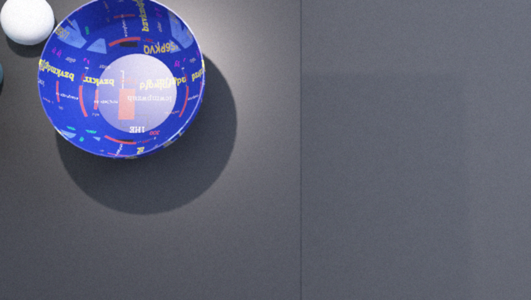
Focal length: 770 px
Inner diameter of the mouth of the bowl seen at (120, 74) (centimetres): 20
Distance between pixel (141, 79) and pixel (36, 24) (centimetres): 15
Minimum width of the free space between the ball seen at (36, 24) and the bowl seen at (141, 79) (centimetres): 4
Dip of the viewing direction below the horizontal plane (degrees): 81
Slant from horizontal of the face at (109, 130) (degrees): 42
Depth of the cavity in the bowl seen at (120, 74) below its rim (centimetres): 9
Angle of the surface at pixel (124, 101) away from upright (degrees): 90
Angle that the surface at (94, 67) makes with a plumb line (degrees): 48
